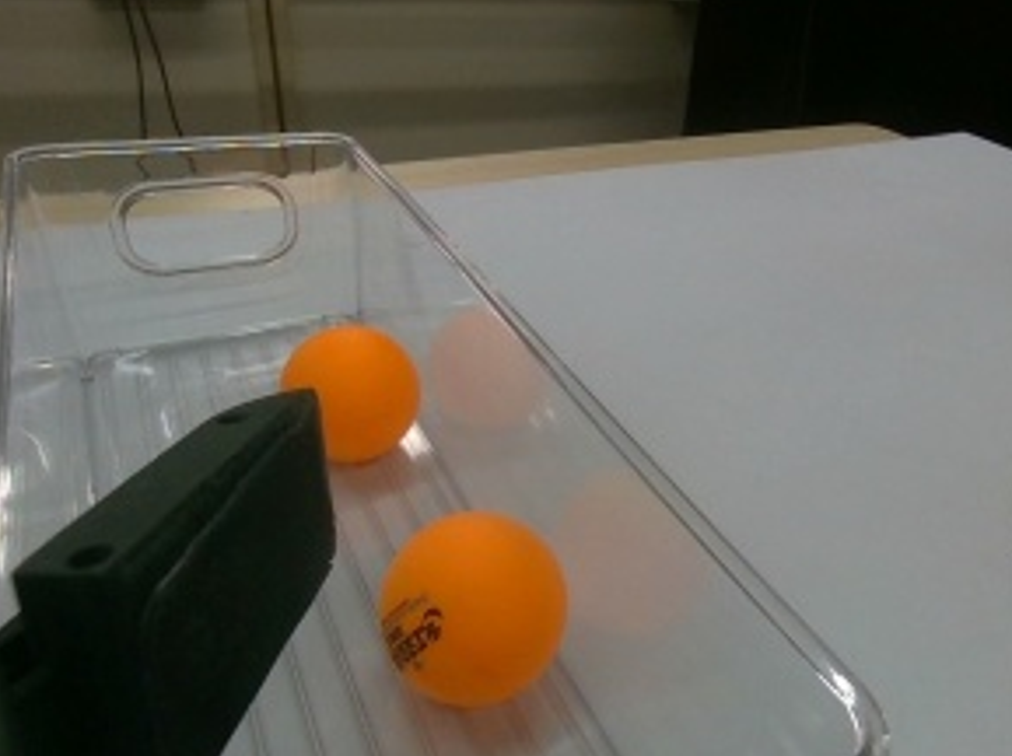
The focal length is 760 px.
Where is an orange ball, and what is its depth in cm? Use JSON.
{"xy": [470, 607], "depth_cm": 15.2}
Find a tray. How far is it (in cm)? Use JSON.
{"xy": [187, 250], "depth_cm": 28.0}
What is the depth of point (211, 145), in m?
0.249
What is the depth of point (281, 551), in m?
0.074
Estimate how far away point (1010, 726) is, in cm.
18.3
